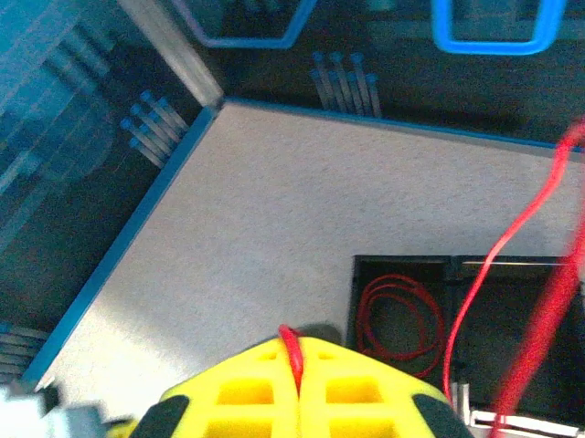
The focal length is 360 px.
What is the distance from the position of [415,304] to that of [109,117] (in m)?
0.654

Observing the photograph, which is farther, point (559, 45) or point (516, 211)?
point (516, 211)

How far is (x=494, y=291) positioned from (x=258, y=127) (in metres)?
0.546

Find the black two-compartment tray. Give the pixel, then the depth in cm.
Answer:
(472, 272), 42.7 cm

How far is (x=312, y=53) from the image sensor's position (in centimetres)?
61.3

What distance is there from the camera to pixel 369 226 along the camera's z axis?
568 mm

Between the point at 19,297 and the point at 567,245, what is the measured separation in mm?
891

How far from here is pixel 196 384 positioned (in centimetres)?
6.7

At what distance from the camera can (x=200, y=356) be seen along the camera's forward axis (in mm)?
572

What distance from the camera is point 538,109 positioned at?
495 millimetres

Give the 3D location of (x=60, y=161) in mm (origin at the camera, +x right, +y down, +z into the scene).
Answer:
(-427, -111, 649)

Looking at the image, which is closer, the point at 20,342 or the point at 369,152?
the point at 369,152

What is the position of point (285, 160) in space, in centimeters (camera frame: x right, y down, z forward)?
(-1.6, -12.2, 69.8)

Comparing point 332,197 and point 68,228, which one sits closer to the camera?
point 332,197

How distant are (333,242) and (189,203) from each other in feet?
1.084

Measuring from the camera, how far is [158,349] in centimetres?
60.6

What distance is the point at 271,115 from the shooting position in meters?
0.772

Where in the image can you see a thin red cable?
[291,351]

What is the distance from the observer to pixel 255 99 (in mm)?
826
